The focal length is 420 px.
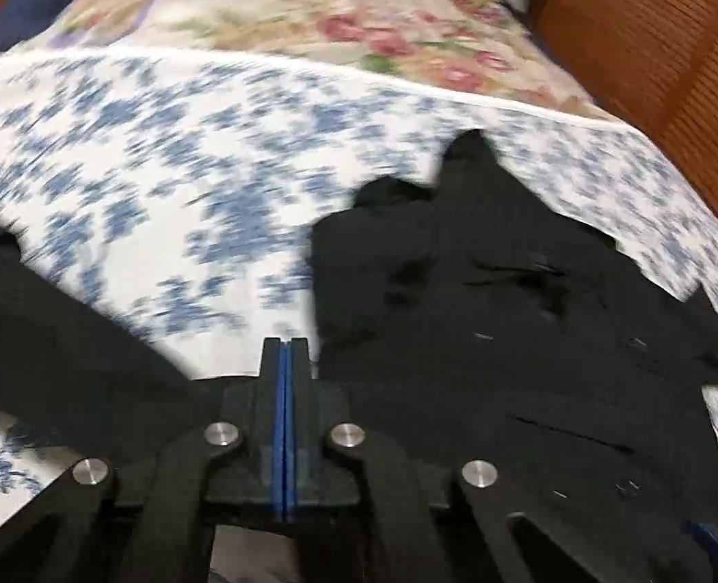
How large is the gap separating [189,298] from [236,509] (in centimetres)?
19.4

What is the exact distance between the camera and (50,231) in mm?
226

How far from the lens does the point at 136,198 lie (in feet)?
0.885

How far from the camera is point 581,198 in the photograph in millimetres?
517

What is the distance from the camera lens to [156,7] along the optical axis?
20.34 inches

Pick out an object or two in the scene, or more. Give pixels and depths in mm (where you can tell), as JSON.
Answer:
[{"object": "blue-flowered sheet", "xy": [175, 173], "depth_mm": 298}, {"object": "sleeve", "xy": [24, 310]}]

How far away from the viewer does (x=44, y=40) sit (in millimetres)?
372

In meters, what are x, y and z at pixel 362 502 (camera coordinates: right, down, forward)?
(0.002, 0.038, 0.070)

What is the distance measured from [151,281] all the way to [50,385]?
0.323 feet

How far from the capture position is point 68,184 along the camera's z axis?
0.836ft

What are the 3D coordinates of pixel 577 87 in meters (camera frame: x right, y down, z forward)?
(0.609, -0.512, 0.923)

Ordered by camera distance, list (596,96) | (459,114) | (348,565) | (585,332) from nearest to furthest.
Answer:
(348,565) → (585,332) → (459,114) → (596,96)

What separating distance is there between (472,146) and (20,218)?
1.386 feet

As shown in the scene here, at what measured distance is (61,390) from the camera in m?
0.153

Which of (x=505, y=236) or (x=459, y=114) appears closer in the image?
(x=505, y=236)

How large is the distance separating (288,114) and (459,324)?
0.895ft

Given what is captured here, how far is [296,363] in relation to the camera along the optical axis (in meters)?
0.110

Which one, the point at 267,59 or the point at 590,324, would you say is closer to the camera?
the point at 590,324
